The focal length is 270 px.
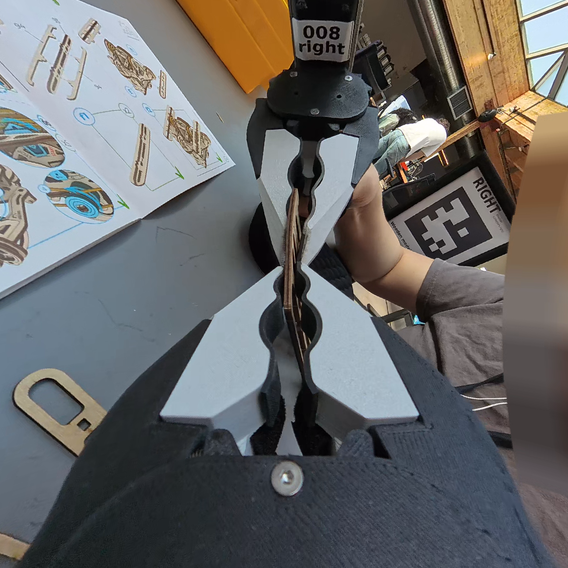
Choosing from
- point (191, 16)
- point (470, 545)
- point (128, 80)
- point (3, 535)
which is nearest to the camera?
point (470, 545)

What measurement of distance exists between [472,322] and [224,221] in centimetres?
34.4

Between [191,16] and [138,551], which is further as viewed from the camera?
[191,16]

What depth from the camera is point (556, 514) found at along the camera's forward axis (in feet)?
0.72

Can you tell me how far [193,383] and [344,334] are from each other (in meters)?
0.05

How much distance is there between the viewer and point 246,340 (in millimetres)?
86

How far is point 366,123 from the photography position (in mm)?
187

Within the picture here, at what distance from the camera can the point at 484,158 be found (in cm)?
60.3

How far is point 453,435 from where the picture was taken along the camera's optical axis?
5.8cm

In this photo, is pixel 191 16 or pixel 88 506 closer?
pixel 88 506

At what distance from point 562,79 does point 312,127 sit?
757.2cm

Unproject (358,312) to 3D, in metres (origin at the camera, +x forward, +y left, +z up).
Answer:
(0.097, -0.027, -0.011)

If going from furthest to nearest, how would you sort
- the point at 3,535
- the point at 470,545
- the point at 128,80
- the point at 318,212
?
the point at 128,80 > the point at 318,212 > the point at 3,535 > the point at 470,545

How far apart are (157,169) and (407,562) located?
222 millimetres

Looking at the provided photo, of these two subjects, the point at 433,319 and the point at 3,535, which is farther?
the point at 433,319

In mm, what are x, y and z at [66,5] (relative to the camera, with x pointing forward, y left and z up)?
(191, 144, 185)

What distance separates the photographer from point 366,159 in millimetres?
175

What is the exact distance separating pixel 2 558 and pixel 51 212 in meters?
0.13

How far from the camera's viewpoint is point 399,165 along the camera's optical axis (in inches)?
138.99

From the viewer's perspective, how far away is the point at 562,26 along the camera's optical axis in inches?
166.80

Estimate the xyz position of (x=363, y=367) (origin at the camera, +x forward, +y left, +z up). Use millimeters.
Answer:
(75, -23, -24)

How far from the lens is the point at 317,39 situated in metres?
0.18
